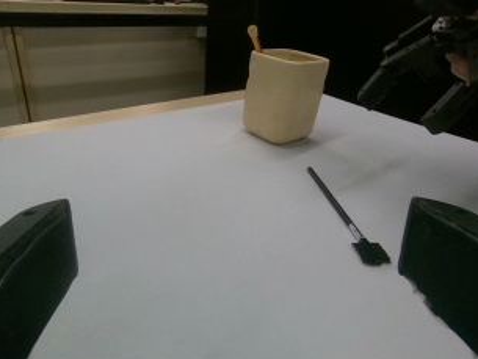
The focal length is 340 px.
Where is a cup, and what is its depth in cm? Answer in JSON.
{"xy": [287, 71], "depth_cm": 40.8}
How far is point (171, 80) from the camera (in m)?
1.849
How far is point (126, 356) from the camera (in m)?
0.191
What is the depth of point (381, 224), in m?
0.323
